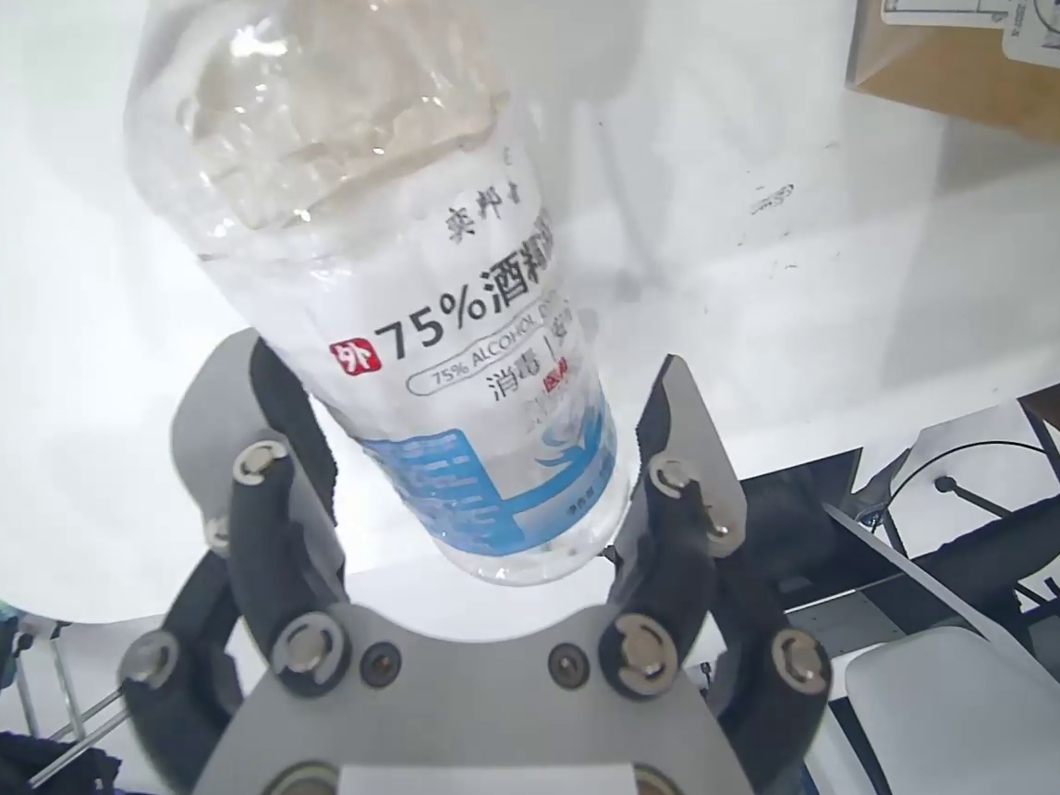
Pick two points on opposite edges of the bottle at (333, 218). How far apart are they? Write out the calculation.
True span ~ 5.6 cm
Endpoints: (201, 262), (525, 155)
Span in the image = sqrt((525 - 201)**2 + (262 - 155)**2) = 341 px
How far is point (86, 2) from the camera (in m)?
0.086
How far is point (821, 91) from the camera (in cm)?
11.1
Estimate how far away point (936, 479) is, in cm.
143.6
